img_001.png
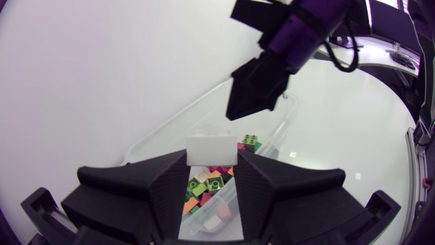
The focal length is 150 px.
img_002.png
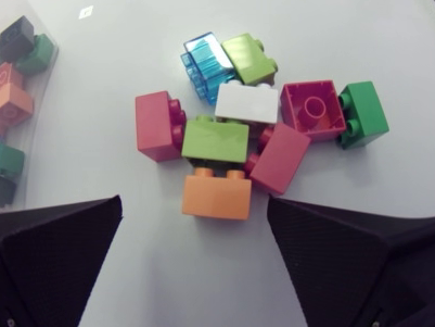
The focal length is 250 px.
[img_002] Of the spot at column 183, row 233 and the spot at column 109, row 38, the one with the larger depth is the spot at column 109, row 38.
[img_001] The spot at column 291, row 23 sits one hundred fifteen millimetres from the camera.
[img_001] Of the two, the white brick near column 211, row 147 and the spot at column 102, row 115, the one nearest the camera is the white brick near column 211, row 147.
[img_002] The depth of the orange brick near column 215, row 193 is one hundred fifteen millimetres.
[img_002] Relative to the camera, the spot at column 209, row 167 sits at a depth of one hundred thirty-three millimetres.
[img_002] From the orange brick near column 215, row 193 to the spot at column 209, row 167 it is twenty-two millimetres.
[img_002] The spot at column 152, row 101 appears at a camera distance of one hundred twenty-six millimetres.
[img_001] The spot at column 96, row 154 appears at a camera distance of four hundred sixteen millimetres.
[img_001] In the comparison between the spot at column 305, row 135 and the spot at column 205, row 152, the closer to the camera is the spot at column 205, row 152.
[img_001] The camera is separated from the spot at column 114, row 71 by four hundred twenty millimetres.
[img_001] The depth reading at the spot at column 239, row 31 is eight hundred fifteen millimetres.
